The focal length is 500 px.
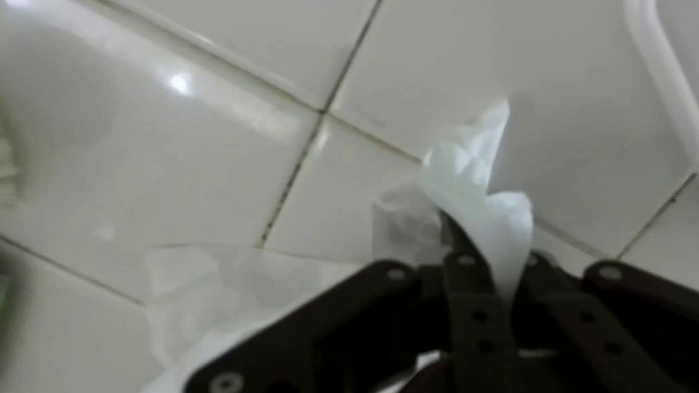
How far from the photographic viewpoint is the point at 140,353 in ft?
0.748

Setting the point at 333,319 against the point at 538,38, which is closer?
the point at 333,319

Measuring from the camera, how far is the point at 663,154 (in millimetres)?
149

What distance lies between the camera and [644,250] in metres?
0.165

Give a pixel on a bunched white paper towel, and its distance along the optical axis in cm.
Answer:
(479, 208), 14.4 cm

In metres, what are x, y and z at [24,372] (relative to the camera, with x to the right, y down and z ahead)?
(-0.151, 0.081, 0.247)

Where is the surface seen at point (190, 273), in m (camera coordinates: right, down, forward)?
(-0.061, 0.030, 0.201)

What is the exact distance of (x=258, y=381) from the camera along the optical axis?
8.9cm

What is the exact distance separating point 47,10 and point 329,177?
0.103 meters

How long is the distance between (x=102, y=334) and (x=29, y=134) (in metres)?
0.092

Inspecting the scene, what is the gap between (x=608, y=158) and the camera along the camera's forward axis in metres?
0.153

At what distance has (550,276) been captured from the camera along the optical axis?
119 mm

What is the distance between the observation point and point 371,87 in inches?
6.15

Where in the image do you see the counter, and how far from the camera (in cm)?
(142, 194), 18.9 cm

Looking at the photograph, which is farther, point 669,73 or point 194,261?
point 194,261

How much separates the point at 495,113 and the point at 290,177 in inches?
2.82

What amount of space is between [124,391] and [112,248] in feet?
0.262

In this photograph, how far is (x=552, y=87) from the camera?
146 mm

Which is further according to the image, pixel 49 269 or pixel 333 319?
pixel 49 269
